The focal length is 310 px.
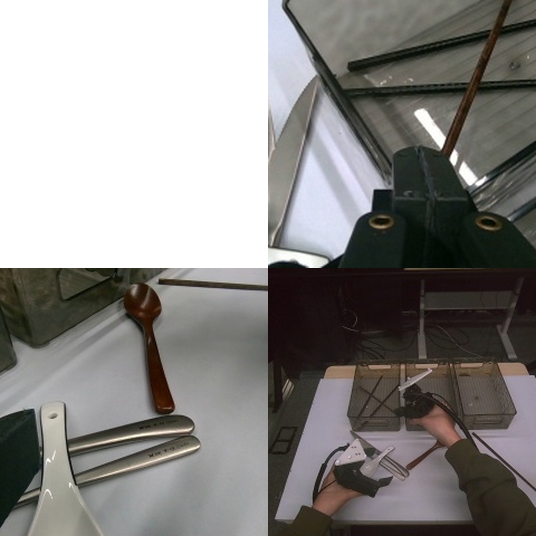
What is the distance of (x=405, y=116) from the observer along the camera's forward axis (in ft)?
0.733

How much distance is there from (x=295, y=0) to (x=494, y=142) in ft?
0.496

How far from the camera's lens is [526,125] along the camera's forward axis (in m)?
0.209

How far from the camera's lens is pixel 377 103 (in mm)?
232

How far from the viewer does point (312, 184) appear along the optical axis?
205 millimetres

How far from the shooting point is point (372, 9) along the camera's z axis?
8.84 inches

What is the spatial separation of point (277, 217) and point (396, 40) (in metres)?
0.164

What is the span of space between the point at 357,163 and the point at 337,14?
0.332 ft

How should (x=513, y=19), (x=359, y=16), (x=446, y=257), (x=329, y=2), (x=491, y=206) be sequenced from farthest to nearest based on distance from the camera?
(x=513, y=19) → (x=359, y=16) → (x=329, y=2) → (x=491, y=206) → (x=446, y=257)

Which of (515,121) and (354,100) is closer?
(515,121)

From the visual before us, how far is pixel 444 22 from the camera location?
269mm

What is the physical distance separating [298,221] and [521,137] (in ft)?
0.502

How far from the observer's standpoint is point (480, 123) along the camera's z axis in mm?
214

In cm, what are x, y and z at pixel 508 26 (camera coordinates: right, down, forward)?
(8.4, -8.6, 25.5)

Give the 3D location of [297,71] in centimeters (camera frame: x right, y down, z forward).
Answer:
(-8.8, -5.2, 25.9)

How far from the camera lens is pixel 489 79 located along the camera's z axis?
233 millimetres

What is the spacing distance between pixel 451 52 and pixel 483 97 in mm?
50

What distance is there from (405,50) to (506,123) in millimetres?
96

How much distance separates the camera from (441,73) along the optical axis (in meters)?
0.240

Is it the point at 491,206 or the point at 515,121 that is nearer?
the point at 491,206

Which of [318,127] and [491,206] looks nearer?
[491,206]

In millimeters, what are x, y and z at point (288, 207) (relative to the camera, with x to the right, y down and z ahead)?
(-74, 48, 197)

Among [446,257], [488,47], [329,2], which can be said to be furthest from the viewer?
[488,47]
